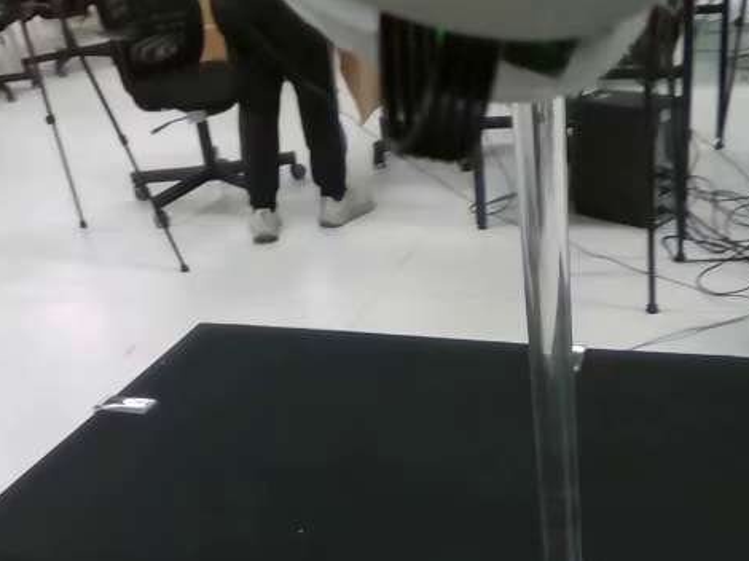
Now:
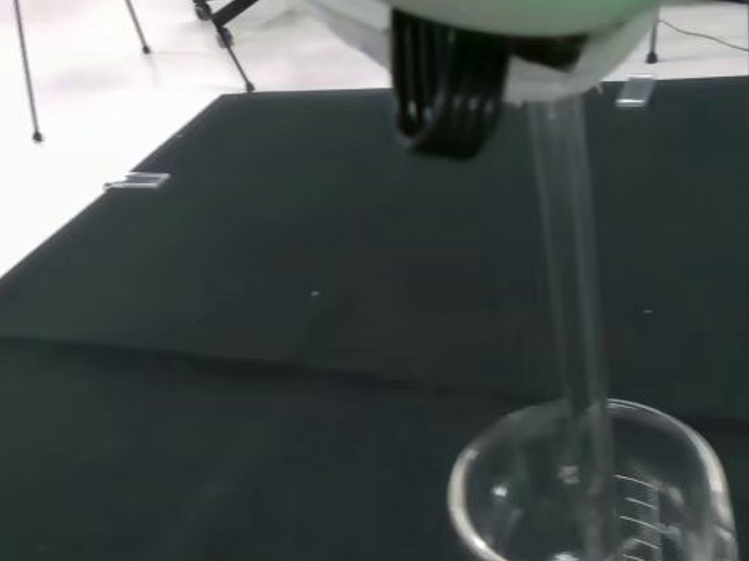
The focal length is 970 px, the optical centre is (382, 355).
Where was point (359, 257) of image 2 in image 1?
[337, 498]
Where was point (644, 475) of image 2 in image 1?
out of view
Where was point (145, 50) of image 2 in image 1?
[82, 224]
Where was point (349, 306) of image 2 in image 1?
[331, 547]
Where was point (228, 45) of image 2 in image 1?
[165, 226]
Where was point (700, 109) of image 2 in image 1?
[626, 379]
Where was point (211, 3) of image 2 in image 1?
[151, 187]
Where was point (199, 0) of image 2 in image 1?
[140, 183]
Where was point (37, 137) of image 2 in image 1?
out of view
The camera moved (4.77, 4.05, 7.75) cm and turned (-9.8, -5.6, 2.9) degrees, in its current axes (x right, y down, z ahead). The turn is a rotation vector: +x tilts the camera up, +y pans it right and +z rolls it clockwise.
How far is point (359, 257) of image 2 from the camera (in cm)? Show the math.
Match in image 1: (337, 498)
Lens distortion: small
With the camera's turn undone = (337, 498) rotated by (9.8, 5.6, -2.9) degrees = (435, 331)
Disparity in x = 435 - 359 = 76 px
Pixels from centre = 435 - 382 = 53 px
Depth = (focal length * move right - pixels from centre * move ahead) / disparity = (970 * 4.77 - 53 * 7.75) / 76 = (4626.9 - 410.75) / 76 = 4216.15 / 76 = 55.5 cm
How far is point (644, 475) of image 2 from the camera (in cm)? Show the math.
Match in image 1: out of view, so can't triangulate
Depth ≈ 27.4 cm
